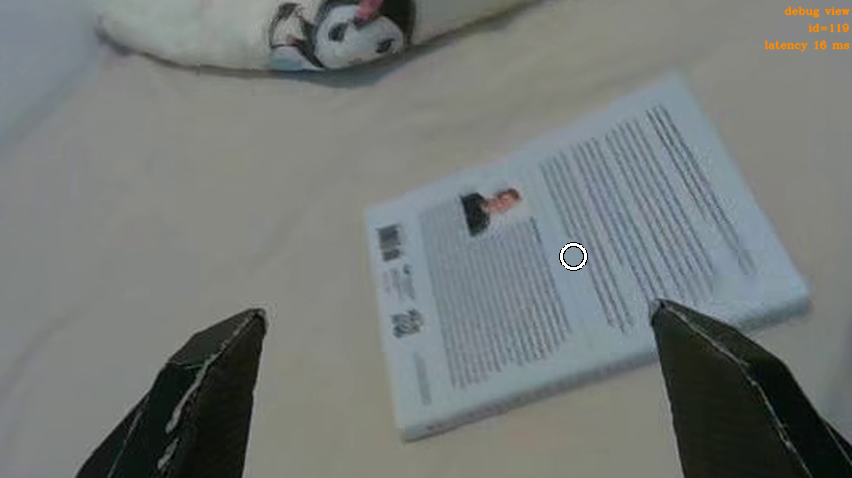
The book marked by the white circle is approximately 7.9 inches in width.
